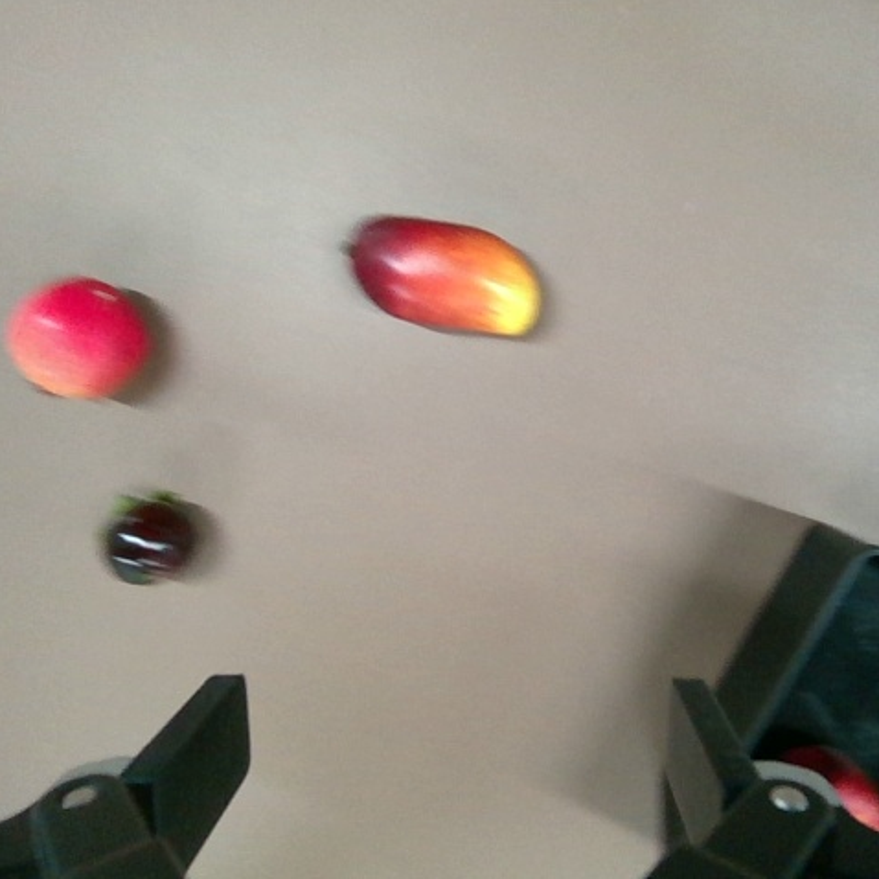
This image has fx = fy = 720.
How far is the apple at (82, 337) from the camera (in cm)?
44.4
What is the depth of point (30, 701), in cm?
56.0
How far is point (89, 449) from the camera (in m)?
0.523
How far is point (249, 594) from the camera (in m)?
0.524
